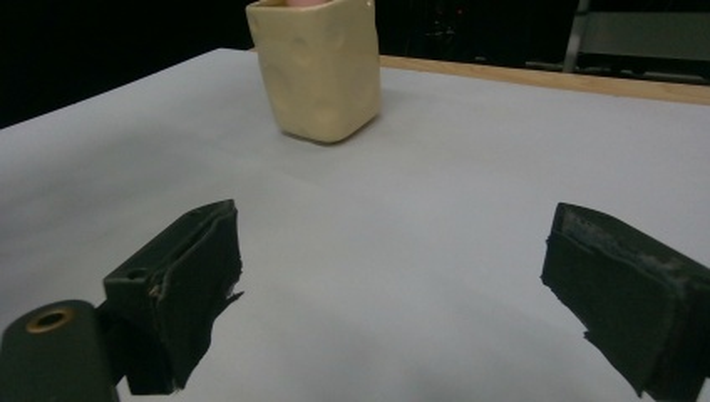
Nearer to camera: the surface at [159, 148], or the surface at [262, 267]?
surface at [262, 267]

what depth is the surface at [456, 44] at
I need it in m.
1.855

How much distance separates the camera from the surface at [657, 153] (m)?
0.254

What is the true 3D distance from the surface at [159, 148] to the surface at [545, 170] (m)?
0.344

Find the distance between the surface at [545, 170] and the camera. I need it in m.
0.256

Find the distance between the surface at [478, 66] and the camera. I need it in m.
0.482

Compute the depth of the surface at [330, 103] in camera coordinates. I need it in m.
0.290

